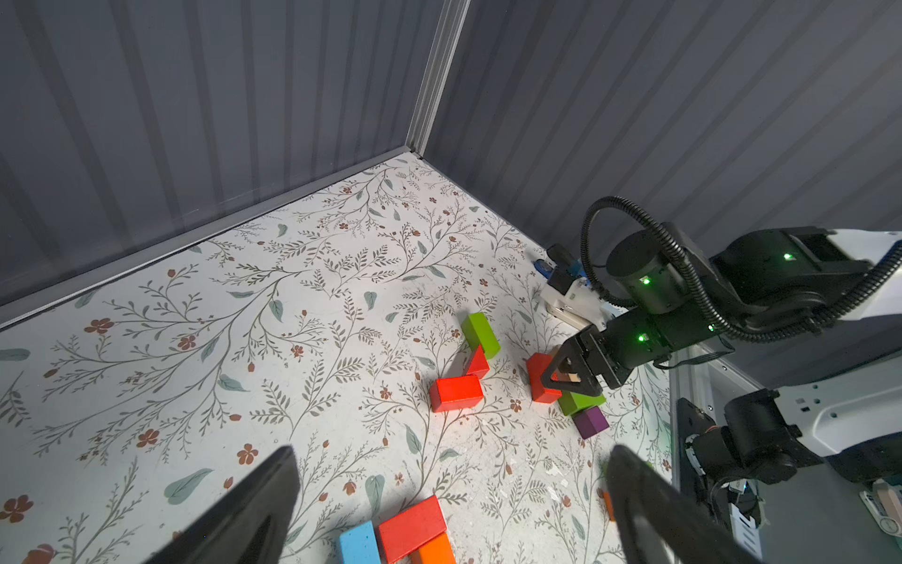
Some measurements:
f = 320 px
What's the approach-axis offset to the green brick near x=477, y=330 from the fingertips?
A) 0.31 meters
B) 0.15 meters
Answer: A
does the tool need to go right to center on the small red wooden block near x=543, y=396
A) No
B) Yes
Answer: B
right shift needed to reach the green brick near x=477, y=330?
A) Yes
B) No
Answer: A
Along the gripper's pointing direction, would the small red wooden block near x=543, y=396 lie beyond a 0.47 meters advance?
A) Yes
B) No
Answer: B
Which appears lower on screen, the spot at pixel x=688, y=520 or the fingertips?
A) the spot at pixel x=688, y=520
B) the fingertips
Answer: A
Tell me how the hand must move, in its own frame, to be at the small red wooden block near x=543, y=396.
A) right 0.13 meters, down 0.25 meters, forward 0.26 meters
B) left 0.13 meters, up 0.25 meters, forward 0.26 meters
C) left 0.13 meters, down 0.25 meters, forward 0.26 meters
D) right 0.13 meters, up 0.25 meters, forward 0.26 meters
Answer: A
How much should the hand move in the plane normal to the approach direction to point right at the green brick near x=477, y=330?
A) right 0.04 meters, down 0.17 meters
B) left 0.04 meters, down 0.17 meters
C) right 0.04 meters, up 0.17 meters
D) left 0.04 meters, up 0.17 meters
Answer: A
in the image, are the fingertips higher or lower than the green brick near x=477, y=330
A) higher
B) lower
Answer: B
